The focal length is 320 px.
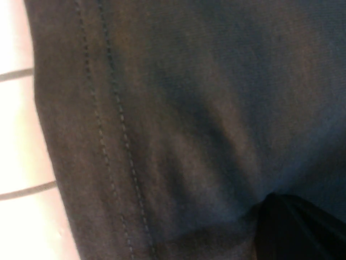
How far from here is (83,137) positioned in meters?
0.103

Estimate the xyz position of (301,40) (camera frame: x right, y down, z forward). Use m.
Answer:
(0.041, -0.029, 0.108)

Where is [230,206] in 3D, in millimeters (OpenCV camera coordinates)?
(19, 25, 108)

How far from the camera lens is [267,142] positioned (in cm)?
10.8

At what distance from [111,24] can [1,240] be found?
0.087 meters

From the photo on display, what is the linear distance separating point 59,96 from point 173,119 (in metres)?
0.037

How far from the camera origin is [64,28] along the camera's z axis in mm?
104

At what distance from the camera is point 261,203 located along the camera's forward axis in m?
0.110

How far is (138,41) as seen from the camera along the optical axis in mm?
103

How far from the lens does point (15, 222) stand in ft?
0.383

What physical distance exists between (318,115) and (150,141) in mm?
55

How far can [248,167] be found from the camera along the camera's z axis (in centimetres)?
10.7

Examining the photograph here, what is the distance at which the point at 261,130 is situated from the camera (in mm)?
107

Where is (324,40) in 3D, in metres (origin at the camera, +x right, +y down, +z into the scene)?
(0.049, -0.029, 0.109)

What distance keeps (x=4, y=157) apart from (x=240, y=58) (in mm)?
87

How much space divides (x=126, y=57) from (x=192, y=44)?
0.021 m

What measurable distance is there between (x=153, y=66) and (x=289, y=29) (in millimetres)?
46

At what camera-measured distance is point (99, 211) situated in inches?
4.11
